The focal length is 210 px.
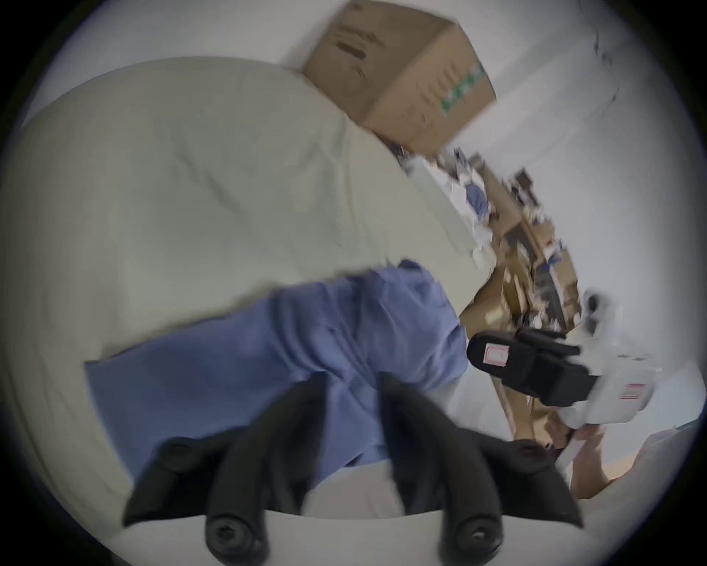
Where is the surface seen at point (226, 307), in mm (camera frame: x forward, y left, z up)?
(154, 106, -20)

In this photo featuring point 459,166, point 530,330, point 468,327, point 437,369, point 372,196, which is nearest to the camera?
point 530,330

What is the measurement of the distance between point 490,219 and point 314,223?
1325 mm

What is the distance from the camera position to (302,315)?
0.17 m

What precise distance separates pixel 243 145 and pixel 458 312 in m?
0.47

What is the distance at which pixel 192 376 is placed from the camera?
108mm

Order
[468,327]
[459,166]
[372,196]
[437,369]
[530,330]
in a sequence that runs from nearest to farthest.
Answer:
1. [530,330]
2. [437,369]
3. [372,196]
4. [459,166]
5. [468,327]

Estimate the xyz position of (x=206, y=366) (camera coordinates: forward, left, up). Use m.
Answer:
(0.118, 0.105, -0.059)

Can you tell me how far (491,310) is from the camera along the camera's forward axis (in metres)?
1.04

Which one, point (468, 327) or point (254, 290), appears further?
point (468, 327)

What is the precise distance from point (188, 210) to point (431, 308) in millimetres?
288

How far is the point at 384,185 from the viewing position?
41.3cm

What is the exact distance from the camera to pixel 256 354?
14.3cm

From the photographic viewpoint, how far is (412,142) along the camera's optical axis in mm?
722

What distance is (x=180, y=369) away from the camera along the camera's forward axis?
10.5cm

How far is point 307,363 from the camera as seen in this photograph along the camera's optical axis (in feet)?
0.51

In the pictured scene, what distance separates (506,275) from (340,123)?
4.294 feet

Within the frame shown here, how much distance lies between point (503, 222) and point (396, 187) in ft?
4.01

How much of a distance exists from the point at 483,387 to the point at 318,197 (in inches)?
14.70

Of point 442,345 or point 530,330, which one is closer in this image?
point 530,330

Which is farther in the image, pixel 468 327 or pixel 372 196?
pixel 468 327

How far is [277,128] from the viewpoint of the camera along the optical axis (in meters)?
0.30

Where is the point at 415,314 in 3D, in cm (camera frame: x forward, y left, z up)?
(22.0, -6.7, -3.3)
